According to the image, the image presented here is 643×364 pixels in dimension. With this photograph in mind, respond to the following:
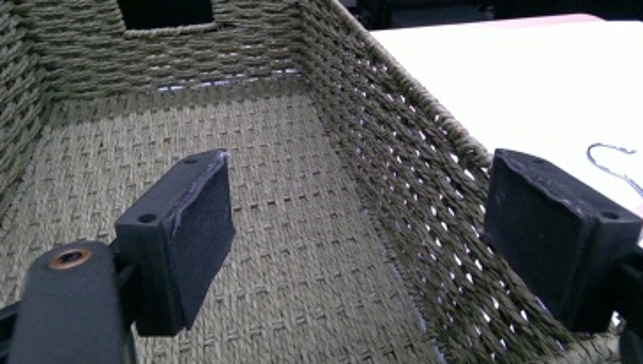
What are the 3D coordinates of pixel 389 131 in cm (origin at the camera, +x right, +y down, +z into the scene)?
(4.1, -3.0, 22.8)

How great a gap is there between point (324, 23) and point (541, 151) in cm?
23.4

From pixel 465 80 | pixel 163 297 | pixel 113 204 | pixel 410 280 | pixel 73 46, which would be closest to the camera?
pixel 163 297

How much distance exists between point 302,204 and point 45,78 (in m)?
0.271

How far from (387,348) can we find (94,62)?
1.151 feet

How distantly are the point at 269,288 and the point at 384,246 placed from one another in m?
0.081

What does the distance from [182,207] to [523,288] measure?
12.5cm

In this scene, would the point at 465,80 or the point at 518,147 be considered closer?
the point at 518,147

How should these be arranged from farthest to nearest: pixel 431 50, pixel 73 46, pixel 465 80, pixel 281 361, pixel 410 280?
pixel 431 50 → pixel 465 80 → pixel 73 46 → pixel 410 280 → pixel 281 361

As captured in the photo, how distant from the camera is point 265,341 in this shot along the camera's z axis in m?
0.210

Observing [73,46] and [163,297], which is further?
[73,46]

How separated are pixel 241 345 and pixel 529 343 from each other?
0.141 m

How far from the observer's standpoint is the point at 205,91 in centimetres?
39.8

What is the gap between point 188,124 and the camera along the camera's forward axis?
0.356 m

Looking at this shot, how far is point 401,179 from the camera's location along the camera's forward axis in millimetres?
223

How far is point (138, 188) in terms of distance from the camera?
293mm

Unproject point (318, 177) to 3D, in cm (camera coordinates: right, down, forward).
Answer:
(-0.2, -0.4, 30.8)

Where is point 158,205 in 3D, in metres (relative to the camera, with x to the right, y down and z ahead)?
(-0.033, 0.005, 0.079)

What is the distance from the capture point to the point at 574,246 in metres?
0.074

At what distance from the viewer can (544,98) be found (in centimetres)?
43.2

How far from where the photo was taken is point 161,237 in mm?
72

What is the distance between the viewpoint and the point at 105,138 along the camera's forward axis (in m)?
0.337
